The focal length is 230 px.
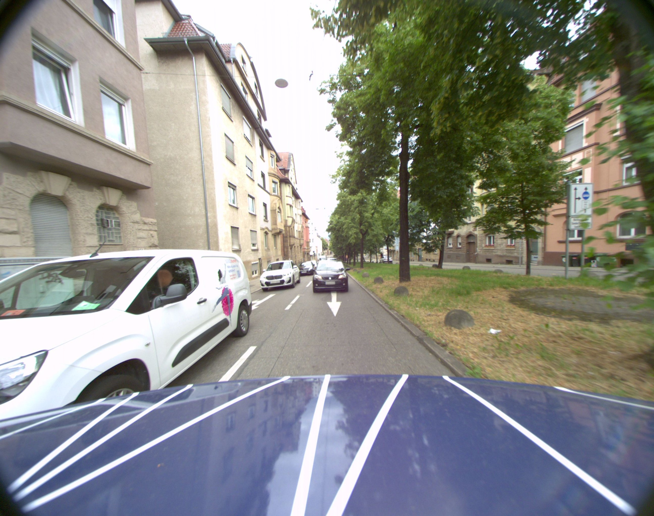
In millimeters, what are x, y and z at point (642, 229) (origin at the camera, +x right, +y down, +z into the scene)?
(2874, -284, 2099)

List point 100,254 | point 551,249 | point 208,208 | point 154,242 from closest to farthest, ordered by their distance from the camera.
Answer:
point 100,254, point 154,242, point 208,208, point 551,249

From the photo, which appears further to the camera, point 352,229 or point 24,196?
point 352,229

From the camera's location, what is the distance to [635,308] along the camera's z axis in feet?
6.43

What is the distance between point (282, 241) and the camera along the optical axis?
36.4 metres

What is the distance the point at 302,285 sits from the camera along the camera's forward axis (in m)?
14.8

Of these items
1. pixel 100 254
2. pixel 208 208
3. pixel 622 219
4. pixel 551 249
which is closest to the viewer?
pixel 622 219

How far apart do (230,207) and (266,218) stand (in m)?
9.40

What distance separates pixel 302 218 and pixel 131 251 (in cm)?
4324

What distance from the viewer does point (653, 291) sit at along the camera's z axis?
193 centimetres

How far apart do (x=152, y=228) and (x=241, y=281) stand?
21.1 feet

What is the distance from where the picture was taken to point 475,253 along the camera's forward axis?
97.6ft

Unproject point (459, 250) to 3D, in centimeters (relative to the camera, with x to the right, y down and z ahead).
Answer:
(1871, -149, 3272)

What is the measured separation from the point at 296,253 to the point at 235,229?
89.5 feet

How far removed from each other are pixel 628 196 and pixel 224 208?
1637 cm

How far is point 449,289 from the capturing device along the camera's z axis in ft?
26.2

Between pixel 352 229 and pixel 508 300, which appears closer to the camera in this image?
pixel 508 300

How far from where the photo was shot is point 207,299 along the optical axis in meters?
3.52

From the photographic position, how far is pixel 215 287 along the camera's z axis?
152 inches

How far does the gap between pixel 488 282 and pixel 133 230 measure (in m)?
12.8

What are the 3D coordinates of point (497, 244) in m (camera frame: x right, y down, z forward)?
(18.48, -1.75, 25.14)

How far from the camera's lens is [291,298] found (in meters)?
9.90

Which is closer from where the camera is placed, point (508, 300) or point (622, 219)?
point (622, 219)
